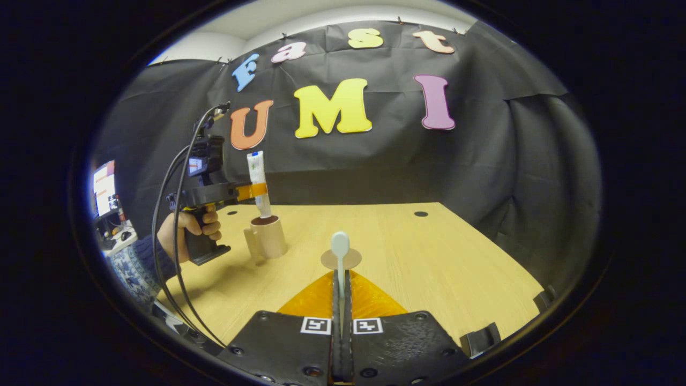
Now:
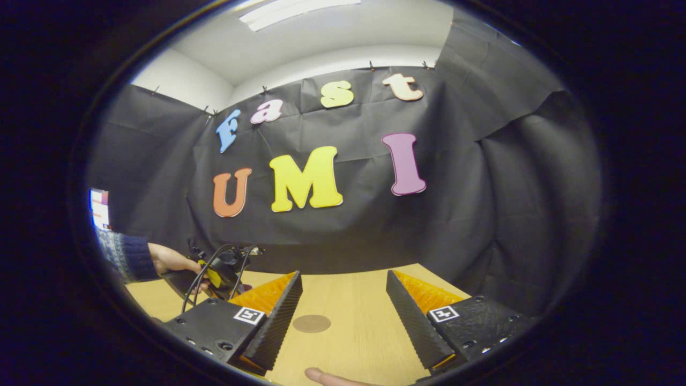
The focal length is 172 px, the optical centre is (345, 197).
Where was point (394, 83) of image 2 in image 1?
[425, 37]
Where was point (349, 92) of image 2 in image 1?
[378, 37]
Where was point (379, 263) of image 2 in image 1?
[403, 196]
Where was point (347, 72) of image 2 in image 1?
[374, 22]
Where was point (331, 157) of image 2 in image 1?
[361, 87]
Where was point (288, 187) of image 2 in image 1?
[314, 113]
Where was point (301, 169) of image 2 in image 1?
[329, 97]
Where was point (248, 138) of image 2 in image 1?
[269, 75]
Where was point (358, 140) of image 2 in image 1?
[388, 76]
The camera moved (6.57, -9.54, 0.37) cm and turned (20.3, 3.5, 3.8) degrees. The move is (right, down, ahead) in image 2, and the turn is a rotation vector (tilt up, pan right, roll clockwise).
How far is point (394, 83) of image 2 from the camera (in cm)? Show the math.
Match in image 1: (425, 37)
Lens distortion: too large to triangulate
Depth by eye ≈ 80.8 cm
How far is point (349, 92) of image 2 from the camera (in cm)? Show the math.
Match in image 1: (378, 37)
Lens distortion: too large to triangulate
Depth by eye ≈ 87.6 cm
